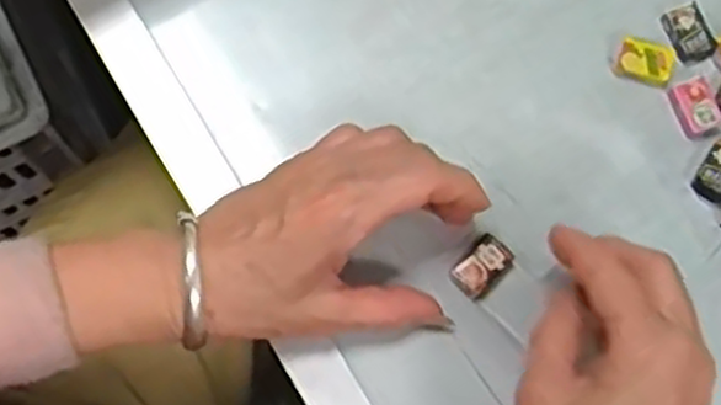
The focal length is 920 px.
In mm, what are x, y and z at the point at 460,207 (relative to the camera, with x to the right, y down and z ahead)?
(41, 2, 375)

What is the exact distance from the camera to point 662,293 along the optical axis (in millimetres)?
348

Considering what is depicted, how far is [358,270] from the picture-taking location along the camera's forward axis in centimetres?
41.5

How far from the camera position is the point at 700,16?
0.441 metres

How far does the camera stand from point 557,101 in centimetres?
43.7

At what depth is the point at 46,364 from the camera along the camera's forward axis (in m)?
0.350

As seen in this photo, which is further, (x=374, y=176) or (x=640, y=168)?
(x=640, y=168)

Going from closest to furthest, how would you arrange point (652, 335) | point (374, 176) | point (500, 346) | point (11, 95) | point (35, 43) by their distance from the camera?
1. point (652, 335)
2. point (374, 176)
3. point (500, 346)
4. point (11, 95)
5. point (35, 43)

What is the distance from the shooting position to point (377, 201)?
0.359m

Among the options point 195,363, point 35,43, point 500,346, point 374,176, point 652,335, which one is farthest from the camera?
point 35,43

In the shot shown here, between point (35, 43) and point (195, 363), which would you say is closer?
point (195, 363)

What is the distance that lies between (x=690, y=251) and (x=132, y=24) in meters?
0.282

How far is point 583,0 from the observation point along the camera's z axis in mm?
447

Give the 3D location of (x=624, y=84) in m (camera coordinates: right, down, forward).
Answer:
(0.125, -0.056, 0.437)

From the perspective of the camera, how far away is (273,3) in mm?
442

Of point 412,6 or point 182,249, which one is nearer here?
point 182,249

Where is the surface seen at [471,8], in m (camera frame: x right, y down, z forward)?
(0.054, -0.094, 0.446)

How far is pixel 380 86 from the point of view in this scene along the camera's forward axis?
433mm

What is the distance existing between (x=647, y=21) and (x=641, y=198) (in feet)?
0.285

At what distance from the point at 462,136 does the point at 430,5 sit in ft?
0.217

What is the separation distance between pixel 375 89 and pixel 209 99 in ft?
0.254

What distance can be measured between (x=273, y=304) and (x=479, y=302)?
0.100 meters

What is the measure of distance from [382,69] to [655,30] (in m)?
0.133
